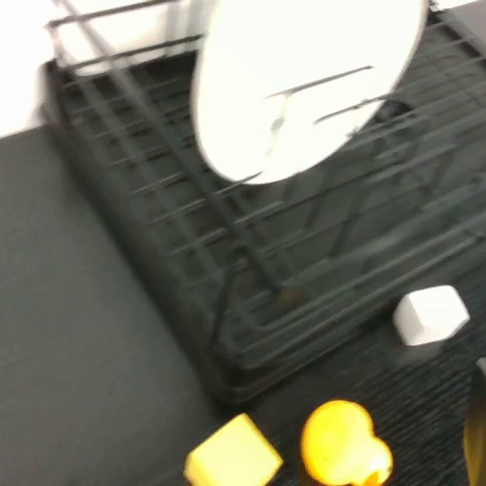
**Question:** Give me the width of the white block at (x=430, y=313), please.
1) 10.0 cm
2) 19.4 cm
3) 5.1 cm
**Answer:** 3

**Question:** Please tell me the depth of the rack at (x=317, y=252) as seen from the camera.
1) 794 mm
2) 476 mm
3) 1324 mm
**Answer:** 2

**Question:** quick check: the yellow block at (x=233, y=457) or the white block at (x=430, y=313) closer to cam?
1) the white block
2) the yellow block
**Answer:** 2

